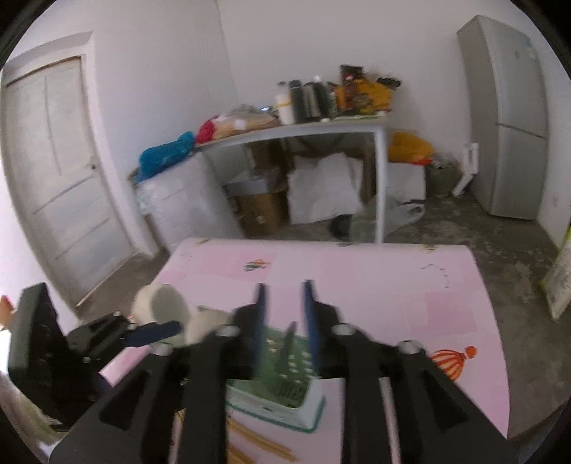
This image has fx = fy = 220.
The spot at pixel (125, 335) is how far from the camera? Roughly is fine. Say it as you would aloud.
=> Fourteen centimetres.
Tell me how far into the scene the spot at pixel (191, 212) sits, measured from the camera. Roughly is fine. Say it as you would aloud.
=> One hundred six centimetres.
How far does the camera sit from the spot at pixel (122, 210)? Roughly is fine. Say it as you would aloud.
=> One hundred forty centimetres.
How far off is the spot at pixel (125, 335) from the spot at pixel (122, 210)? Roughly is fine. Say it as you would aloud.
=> One hundred seventy-two centimetres.
